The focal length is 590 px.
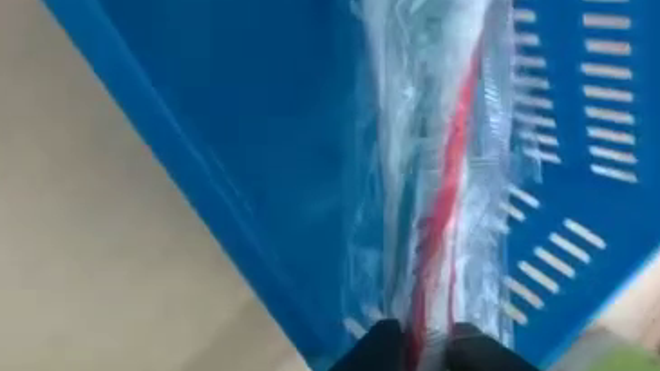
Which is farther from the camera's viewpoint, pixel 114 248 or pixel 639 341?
pixel 639 341

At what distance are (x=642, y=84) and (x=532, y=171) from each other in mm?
51

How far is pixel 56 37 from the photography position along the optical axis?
0.118m

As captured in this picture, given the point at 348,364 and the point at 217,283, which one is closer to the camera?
the point at 348,364

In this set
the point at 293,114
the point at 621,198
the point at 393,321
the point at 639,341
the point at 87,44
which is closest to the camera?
the point at 87,44

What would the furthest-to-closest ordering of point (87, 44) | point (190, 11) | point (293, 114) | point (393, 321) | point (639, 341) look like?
point (639, 341), point (293, 114), point (190, 11), point (393, 321), point (87, 44)

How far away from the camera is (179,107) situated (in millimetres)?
132

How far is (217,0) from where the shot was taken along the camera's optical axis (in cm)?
13.0

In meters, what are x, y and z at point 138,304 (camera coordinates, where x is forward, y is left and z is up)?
(0.145, 0.046, -0.029)

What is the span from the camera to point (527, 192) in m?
0.190

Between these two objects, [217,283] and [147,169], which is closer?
[147,169]

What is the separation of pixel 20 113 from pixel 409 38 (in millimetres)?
75

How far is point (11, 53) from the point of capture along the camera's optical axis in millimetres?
115

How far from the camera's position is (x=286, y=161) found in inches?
5.94

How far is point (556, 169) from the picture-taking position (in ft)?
0.609

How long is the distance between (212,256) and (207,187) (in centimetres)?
6.9

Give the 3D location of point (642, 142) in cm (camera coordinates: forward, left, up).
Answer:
(15.5, -8.5, 1.2)

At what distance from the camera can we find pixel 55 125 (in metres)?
0.122

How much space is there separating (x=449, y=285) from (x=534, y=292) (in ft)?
0.250

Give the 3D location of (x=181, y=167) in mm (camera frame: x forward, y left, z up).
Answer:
(84, 20, 2)

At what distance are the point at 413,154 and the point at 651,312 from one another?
29.0 centimetres

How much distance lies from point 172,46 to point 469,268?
0.076 meters

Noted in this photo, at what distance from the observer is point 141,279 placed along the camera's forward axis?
0.143 m
